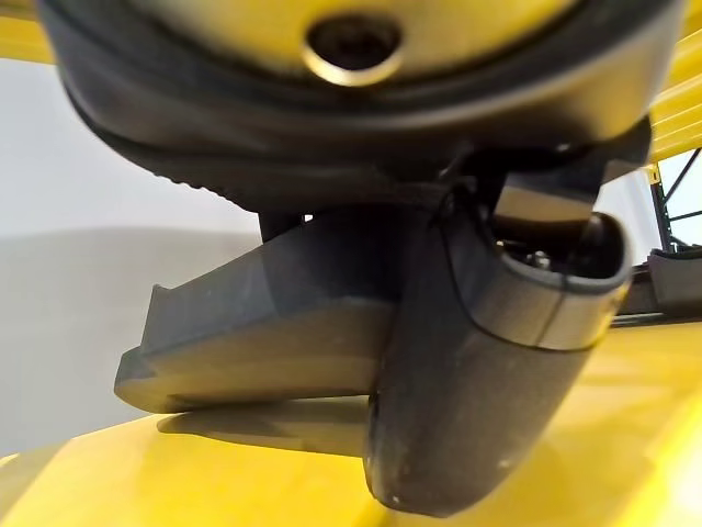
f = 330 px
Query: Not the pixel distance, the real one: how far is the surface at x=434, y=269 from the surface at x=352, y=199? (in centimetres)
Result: It comes to 2.7cm.
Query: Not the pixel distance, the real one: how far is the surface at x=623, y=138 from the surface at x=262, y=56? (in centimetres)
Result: It comes to 6.6cm.
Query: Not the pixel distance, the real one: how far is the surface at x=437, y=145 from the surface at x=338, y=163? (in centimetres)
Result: It comes to 2.0cm.
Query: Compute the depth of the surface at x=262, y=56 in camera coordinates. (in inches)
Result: The depth is 2.1in.
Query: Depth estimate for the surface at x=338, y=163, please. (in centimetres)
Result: I'd say 6.8cm.
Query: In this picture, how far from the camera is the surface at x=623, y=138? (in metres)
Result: Roughly 0.062m from the viewpoint.
